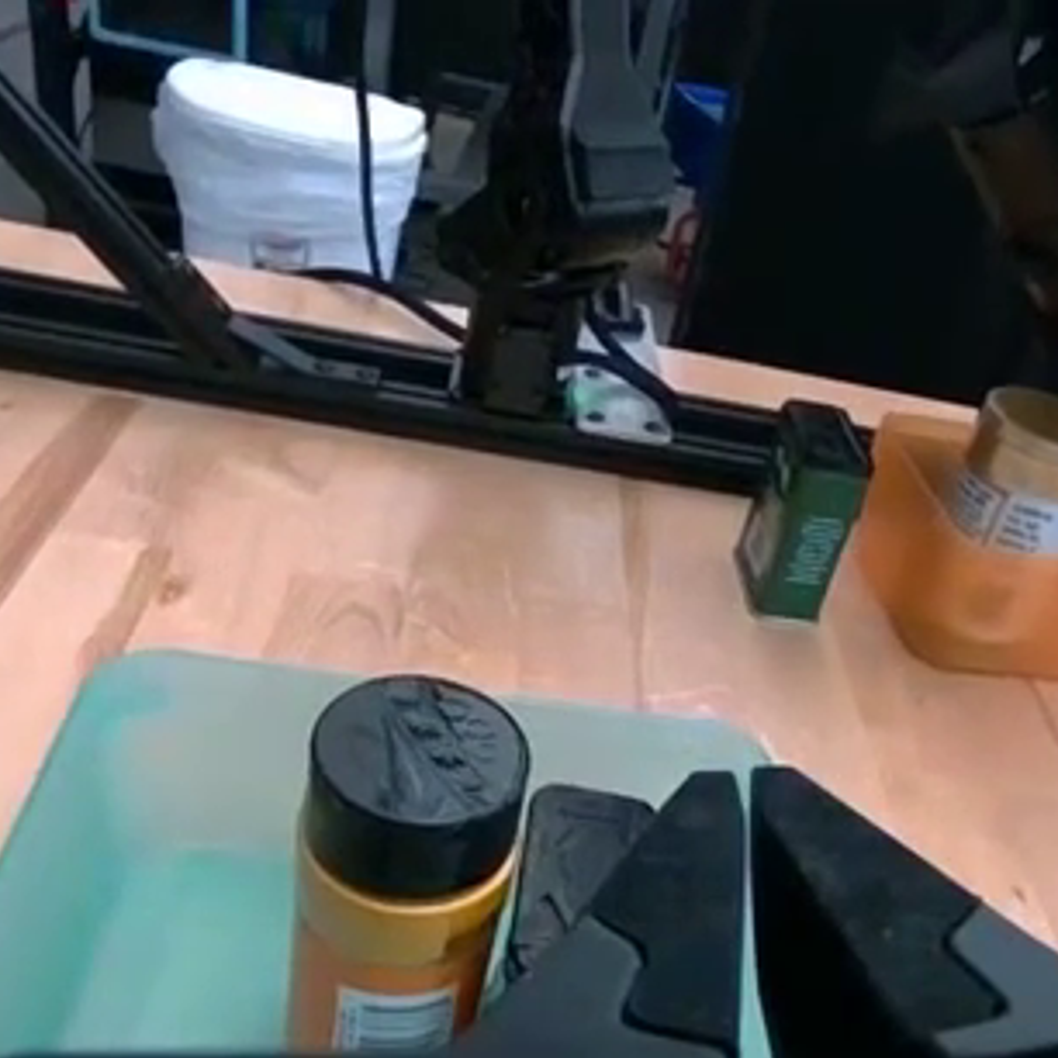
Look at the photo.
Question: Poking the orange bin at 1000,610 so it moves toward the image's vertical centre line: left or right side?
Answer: right

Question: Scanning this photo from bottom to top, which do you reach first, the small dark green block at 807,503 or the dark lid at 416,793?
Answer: the dark lid

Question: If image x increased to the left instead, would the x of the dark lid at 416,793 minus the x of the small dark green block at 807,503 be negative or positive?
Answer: positive

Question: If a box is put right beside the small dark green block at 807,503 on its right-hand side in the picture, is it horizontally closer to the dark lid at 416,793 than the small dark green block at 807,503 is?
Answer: no

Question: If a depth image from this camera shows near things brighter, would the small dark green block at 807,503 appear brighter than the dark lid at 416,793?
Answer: no

